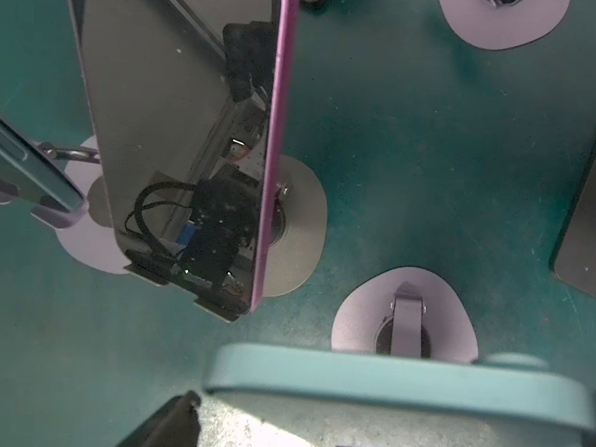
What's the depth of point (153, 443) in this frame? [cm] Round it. Measured from the camera, point (153, 443) is 9 centimetres away.
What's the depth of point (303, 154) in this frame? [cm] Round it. Measured from the camera, point (303, 154) is 25 centimetres away.
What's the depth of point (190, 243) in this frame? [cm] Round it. Measured from the camera, point (190, 243) is 18 centimetres away.
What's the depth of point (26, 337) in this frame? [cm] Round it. Measured from the camera, point (26, 337) is 30 centimetres away.
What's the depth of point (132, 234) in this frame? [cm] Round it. Measured from the camera, point (132, 234) is 19 centimetres away.
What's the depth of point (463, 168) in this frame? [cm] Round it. Measured from the camera, point (463, 168) is 22 centimetres away.
